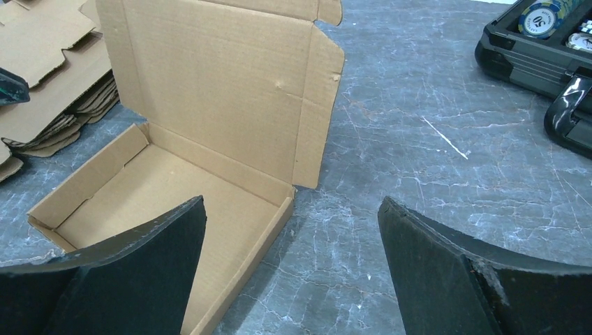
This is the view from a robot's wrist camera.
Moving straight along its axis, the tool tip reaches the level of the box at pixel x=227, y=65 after 131 mm.
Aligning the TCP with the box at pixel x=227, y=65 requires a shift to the left.
